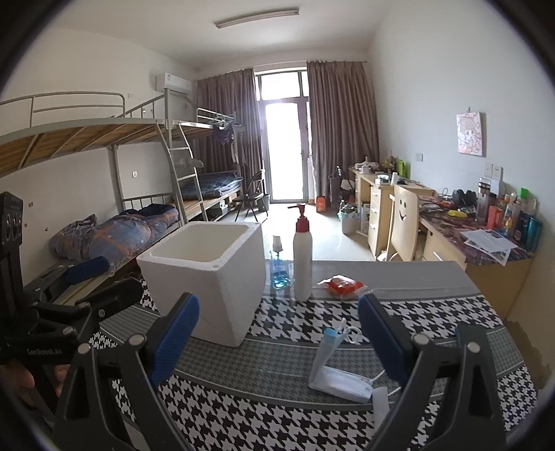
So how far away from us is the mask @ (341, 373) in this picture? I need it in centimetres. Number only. 25.4
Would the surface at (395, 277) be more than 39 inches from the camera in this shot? No.
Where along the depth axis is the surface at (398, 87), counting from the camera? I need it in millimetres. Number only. 1876
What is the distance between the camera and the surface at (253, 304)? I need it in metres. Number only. 0.384
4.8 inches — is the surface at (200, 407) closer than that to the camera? No.
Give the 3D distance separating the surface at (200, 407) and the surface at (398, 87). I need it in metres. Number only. 3.159
